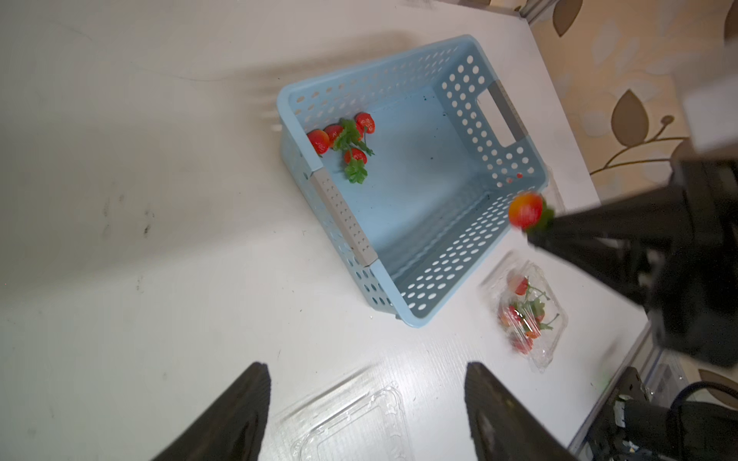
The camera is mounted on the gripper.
gripper has to go right for the blue basket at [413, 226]?
Yes
how much further forward from the fingertips to the blue basket
Report lengths in inches.
9.1
